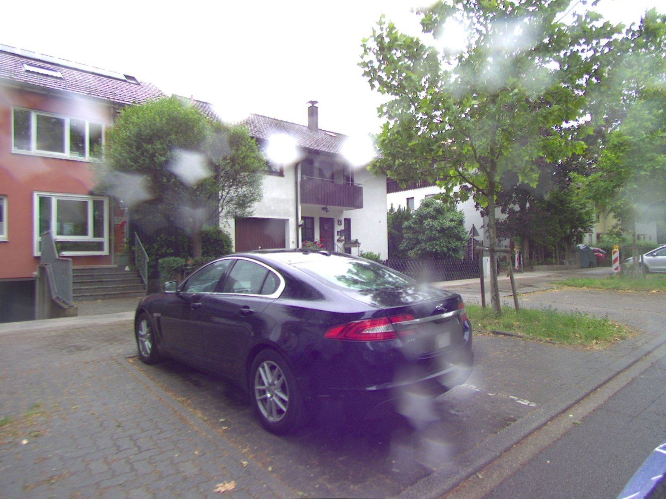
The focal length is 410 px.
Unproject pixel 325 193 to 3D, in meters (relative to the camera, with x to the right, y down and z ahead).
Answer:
(-0.32, -2.42, 18.42)

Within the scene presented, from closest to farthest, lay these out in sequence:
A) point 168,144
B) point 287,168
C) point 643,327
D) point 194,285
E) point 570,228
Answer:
point 194,285, point 643,327, point 168,144, point 287,168, point 570,228

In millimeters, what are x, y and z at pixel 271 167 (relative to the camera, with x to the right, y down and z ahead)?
(-2548, -3276, 17156)

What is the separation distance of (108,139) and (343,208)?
39.0ft

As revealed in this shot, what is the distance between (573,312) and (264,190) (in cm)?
1184

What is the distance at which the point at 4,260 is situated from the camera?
1330 cm

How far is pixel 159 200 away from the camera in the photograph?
11.4m

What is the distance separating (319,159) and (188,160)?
389 inches

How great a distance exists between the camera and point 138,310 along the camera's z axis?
568 centimetres

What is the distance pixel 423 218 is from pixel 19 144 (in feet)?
58.8

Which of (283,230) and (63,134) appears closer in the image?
(63,134)

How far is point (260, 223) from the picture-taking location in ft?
55.2

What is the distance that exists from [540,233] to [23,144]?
26.6m

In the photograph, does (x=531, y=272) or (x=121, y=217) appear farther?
(x=531, y=272)

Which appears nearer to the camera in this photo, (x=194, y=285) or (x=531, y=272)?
(x=194, y=285)

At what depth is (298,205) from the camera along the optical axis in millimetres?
17596

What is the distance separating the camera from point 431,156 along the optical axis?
8.44 m

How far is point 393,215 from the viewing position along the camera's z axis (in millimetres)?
31128

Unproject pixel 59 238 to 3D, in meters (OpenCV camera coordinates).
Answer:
(-9.31, -0.35, 14.17)

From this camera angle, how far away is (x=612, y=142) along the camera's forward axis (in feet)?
50.1

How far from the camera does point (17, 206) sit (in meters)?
13.5

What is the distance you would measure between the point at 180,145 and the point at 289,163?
22.7 feet

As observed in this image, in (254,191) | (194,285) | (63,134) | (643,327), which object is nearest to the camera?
(194,285)
